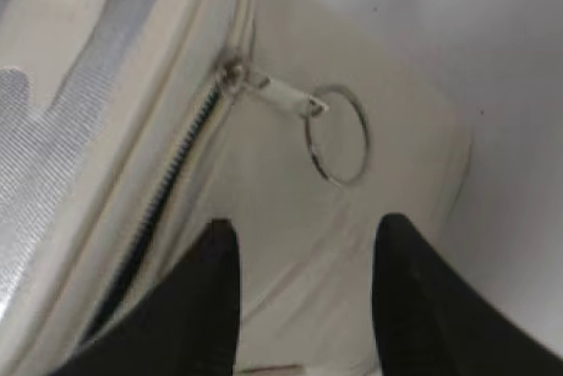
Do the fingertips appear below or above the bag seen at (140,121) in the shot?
below
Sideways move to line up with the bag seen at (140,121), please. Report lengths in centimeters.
3.9 cm left
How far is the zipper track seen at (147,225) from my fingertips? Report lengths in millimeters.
46 mm
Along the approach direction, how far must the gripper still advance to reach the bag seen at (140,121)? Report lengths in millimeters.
34 mm
